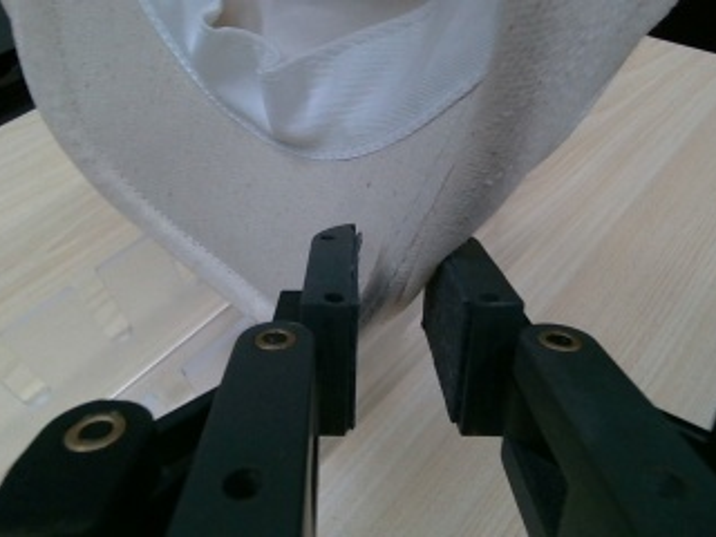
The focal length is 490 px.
Determine whether pixel 220,356 or the bag at 256,191 is closer to the camera. Answer: bag at 256,191
5.3 inches — is pixel 607,99 closer than that to the camera? (yes/no) Answer: No.
How far is the bag at 256,191 to pixel 242,245 in inches? Leave out the unit. Answer: 0.8
Estimate how far from the lens pixel 338,249 is. Use inches. Leave out the unit. Answer: 4.1
Measure pixel 607,99 to pixel 168,356, straight line. Use inches. Leave out the unit. Answer: 12.8
Which has the larger depth value, pixel 168,361 or pixel 441,276? Answer: pixel 168,361
